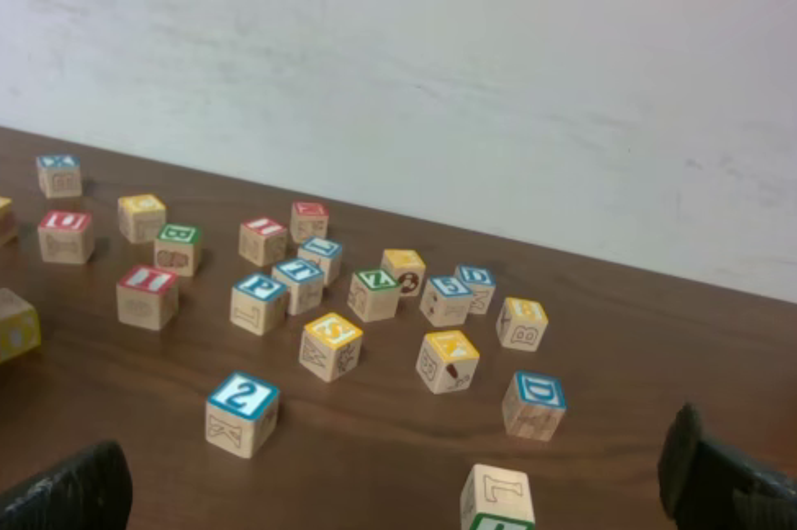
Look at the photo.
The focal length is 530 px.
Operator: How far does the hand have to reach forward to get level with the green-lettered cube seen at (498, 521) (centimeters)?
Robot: 11.8 cm.
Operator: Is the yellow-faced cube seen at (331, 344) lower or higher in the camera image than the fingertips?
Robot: In the camera image, the yellow-faced cube seen at (331, 344) appears higher than the fingertips.
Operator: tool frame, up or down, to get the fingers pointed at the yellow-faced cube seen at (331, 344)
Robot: Shift down.
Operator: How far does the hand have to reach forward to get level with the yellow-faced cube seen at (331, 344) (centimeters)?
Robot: 22.6 cm.
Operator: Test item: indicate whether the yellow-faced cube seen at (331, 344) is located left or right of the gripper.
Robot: Should be left.
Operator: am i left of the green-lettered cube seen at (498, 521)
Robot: Yes.
